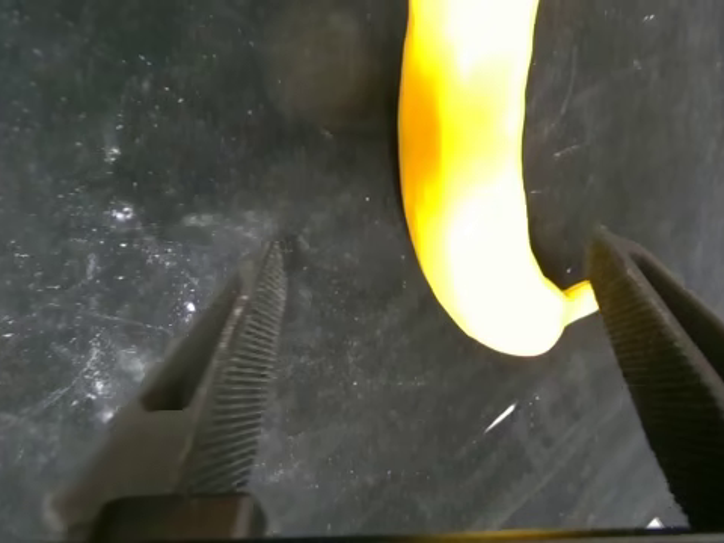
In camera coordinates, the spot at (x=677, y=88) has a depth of 8 inches.
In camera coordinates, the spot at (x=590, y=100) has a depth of 7 inches.
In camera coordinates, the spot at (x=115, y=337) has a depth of 5 inches.
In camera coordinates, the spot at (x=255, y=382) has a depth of 4 inches.
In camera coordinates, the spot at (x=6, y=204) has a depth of 5 inches.
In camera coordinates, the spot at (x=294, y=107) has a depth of 5 inches.
